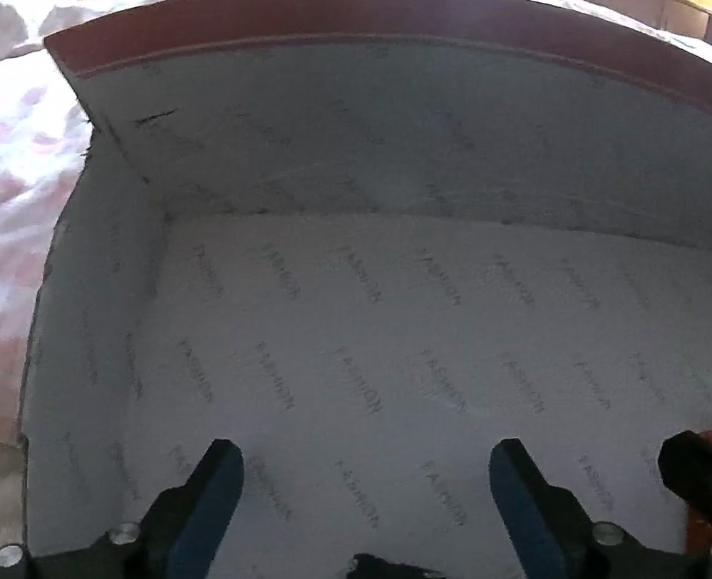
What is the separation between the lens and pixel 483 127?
0.109 metres

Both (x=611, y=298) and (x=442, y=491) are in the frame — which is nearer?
(x=442, y=491)

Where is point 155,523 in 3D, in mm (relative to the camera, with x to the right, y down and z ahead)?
(-42, 47, 73)

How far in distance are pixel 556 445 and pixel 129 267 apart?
0.150 m

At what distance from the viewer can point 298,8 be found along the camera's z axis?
0.249 feet

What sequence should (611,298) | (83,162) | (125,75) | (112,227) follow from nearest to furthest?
(125,75) < (112,227) < (611,298) < (83,162)

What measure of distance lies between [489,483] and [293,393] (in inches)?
2.65

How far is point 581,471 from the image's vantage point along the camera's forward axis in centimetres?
12.0

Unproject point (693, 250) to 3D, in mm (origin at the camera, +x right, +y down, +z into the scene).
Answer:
(148, -21, 150)

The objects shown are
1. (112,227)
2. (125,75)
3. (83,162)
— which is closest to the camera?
(125,75)

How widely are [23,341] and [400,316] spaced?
0.460ft

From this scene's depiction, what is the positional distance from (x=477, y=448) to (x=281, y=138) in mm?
109

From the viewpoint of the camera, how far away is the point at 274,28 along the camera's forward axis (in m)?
0.081

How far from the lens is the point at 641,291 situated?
0.143 m

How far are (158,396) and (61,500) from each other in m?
0.051

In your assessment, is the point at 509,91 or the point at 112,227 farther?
the point at 112,227

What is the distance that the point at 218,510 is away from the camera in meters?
0.091

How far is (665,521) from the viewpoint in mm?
110

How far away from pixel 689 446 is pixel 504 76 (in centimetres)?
11.0

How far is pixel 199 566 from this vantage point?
0.244 ft

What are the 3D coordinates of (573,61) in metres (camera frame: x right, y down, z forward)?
(0.049, -0.054, 0.082)

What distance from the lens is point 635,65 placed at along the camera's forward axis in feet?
0.255

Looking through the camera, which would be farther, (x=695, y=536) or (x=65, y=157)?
(x=65, y=157)
